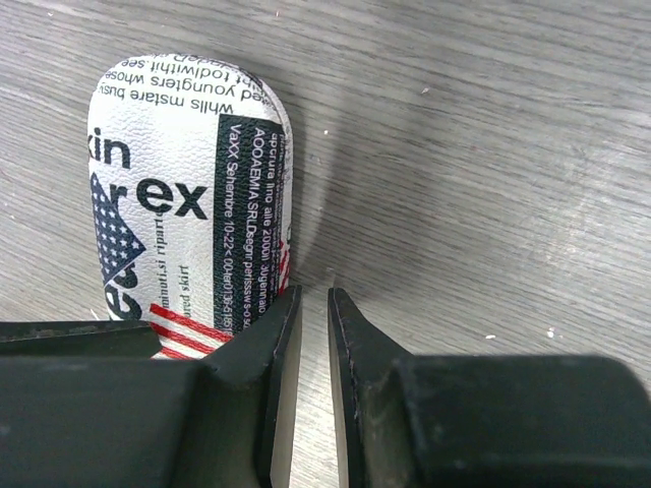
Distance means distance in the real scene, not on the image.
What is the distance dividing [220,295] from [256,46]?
3.12 inches

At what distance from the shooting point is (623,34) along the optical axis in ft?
0.32

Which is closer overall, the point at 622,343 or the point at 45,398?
the point at 45,398

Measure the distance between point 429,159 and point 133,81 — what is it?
0.285ft

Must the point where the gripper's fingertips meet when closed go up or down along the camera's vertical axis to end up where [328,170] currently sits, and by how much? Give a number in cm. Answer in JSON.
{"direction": "up", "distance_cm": 4.4}

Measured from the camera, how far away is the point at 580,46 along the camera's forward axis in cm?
10.0

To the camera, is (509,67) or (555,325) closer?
(509,67)

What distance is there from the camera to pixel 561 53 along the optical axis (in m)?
0.10

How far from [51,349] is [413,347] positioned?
0.12 metres

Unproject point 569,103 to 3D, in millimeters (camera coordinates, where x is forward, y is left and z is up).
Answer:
(105, -66, 39)

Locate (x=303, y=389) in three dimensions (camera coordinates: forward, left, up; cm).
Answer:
(17.7, 0.7, -6.3)

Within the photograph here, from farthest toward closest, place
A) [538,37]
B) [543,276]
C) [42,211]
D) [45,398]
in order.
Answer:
[42,211], [543,276], [538,37], [45,398]

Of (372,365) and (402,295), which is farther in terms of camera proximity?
(402,295)

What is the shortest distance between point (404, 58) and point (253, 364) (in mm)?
93

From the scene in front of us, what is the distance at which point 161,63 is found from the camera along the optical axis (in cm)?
10.6

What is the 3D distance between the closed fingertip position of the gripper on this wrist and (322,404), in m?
0.06

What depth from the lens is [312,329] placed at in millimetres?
162

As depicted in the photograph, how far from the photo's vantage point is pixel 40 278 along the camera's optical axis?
20.6 centimetres

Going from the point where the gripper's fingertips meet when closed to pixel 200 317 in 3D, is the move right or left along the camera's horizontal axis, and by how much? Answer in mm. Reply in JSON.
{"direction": "left", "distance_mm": 36}

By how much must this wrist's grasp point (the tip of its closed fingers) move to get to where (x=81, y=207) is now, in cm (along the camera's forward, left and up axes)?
(2.8, 10.4, 3.6)

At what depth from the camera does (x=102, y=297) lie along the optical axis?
0.643ft

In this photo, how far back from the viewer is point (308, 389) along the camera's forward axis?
0.576 ft

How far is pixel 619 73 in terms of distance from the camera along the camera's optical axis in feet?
0.33

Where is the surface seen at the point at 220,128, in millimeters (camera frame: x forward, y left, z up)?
(105, 26, 32)

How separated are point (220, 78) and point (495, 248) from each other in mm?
96

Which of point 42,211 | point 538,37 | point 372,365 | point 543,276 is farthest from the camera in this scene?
point 42,211

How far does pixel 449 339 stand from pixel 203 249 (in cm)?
9.1
